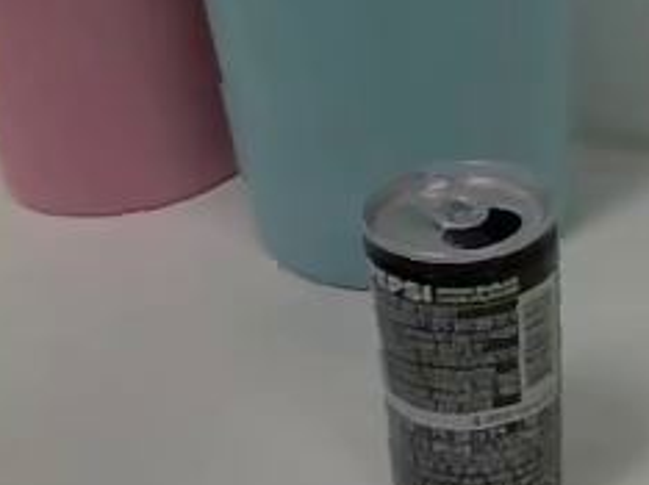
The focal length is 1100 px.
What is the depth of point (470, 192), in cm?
30.4
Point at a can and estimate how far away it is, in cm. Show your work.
Location: (470, 350)
Endpoints: (381, 358), (562, 353)
Apparent span = sqrt((562 - 381)**2 + (358 - 353)**2) = 181 px
True span ~ 4.9 cm
Distance from the camera = focal length * true span / apparent span = 1100 * 4.9 / 181 = 29.8 cm
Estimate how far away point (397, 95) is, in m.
0.400
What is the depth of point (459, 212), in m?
0.296
